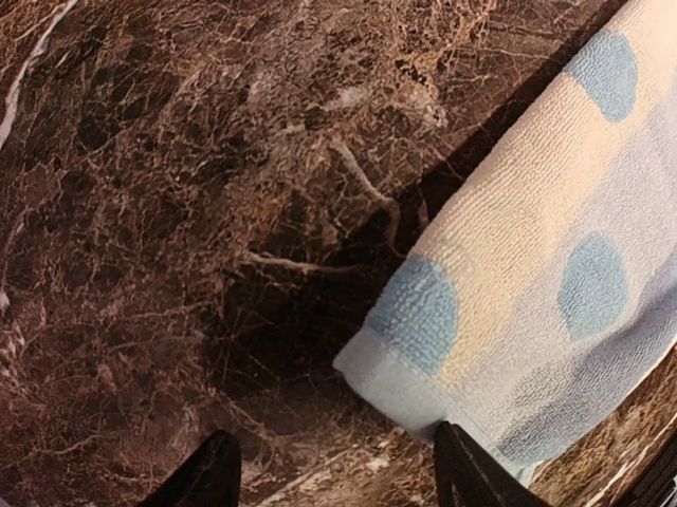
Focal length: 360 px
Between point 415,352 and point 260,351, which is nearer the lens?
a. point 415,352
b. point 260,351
a. point 415,352
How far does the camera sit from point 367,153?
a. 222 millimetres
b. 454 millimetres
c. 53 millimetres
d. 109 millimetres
d. 109 millimetres
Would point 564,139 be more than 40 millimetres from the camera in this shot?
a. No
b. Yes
b. Yes
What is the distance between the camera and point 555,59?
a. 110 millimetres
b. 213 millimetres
a. 110 millimetres
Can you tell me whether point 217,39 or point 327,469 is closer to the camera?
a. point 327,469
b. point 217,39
b. point 217,39
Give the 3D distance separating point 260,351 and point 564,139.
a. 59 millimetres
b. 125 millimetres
b. 125 millimetres
